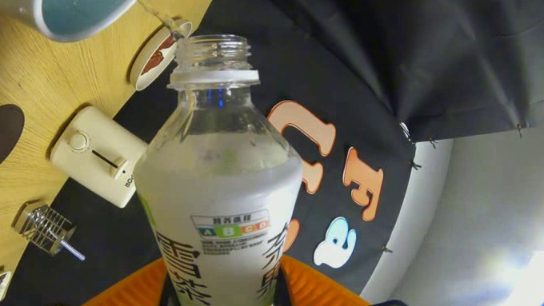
**quick q: pixel (x=315, y=287) under 180 millimeters from the cam?
[A] Yes
[B] No**
A

**Find the real distance, not the image one, between pixel (x=315, y=287) and pixel (x=106, y=274).
[A] 1308 millimeters
[B] 918 millimeters
[C] 644 millimeters**
C

**Give me the depth of pixel (x=407, y=186).
[A] 701 millimeters
[B] 2595 millimeters
[C] 365 millimeters
[D] 1349 millimeters**
D

**distance from camera to pixel (x=57, y=292)?
[A] 404 millimeters
[B] 846 millimeters
[C] 1773 millimeters
[D] 193 millimeters**
A

**What distance is pixel (x=106, y=274) from the camera at?
[A] 220 millimeters
[B] 330 millimeters
[C] 494 millimeters**
C

